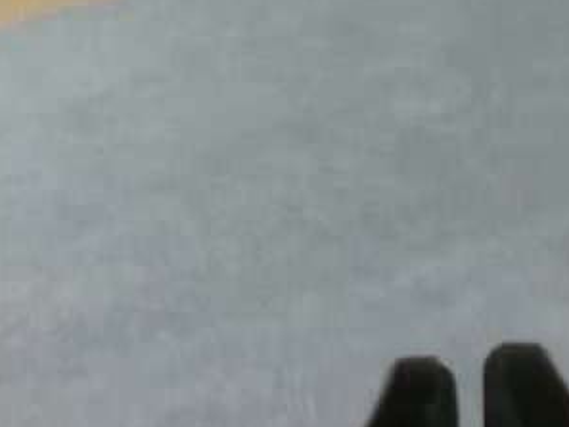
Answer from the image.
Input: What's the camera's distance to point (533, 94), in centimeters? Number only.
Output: 52
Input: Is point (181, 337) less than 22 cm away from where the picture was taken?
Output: No.
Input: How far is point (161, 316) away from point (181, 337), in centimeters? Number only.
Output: 2
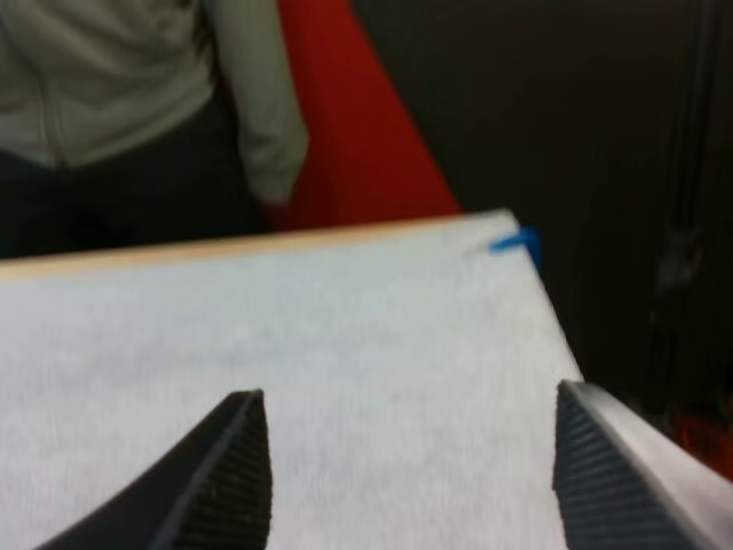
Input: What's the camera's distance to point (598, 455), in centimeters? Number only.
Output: 11
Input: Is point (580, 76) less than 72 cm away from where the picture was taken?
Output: No.
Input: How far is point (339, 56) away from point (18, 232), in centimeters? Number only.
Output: 48
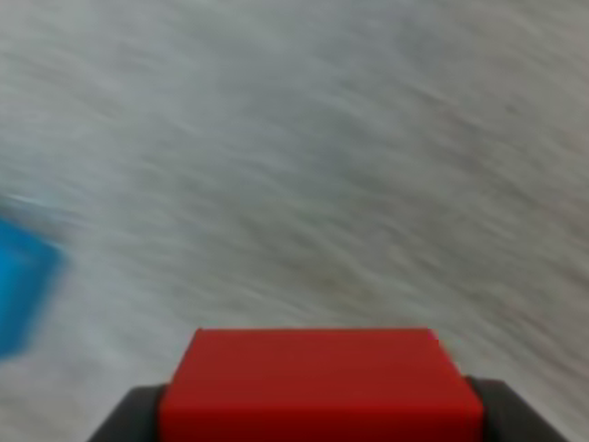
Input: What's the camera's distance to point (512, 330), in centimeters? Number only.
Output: 26
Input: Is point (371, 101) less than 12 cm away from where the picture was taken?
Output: No.
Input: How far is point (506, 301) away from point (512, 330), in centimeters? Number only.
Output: 1
